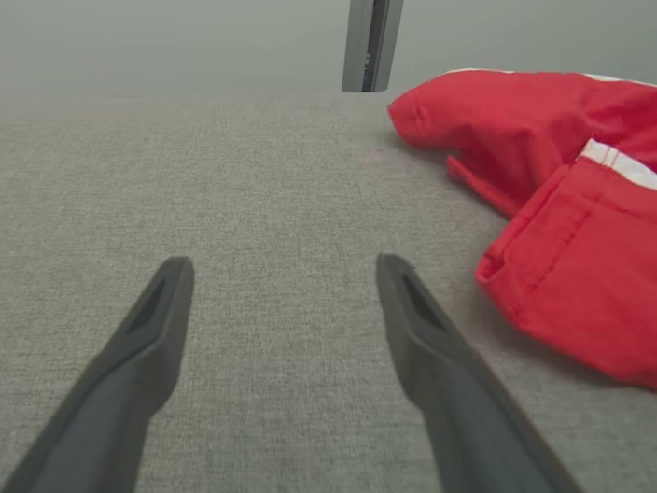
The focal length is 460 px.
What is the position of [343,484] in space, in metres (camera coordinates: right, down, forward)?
(0.004, 0.072, 0.139)

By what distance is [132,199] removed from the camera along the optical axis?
0.23 meters

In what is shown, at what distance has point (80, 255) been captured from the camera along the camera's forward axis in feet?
0.66

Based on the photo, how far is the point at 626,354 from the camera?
16.4cm

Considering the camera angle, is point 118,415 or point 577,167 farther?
point 577,167

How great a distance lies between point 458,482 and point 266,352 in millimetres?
110

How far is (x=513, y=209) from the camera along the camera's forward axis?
0.760ft

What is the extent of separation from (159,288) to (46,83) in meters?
0.66

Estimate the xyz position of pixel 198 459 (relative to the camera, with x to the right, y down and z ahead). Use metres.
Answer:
(-0.041, 0.066, 0.139)

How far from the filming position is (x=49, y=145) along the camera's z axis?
0.910 feet

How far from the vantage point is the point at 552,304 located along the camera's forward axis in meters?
0.17

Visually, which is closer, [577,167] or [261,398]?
[261,398]

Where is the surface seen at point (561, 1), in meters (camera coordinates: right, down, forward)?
(0.303, -0.321, 0.604)

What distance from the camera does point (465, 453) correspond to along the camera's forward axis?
0.07m

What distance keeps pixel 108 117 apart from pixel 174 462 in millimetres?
263

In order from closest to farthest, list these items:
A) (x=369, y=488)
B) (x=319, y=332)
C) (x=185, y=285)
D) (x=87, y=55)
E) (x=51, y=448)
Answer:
(x=51, y=448) → (x=185, y=285) → (x=369, y=488) → (x=319, y=332) → (x=87, y=55)

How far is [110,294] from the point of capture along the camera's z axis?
184mm

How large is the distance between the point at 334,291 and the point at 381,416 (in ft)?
0.18

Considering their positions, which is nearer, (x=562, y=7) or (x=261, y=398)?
(x=261, y=398)

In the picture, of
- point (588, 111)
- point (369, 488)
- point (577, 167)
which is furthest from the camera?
point (588, 111)

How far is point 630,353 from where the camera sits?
16.4 centimetres

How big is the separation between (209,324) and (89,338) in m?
0.05

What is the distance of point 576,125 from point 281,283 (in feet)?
0.58
